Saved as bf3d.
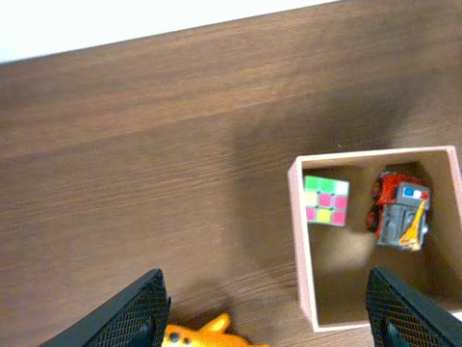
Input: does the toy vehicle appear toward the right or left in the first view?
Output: right
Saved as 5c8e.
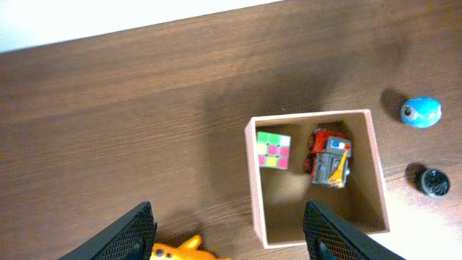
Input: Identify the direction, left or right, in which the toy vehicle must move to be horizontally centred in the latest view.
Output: left
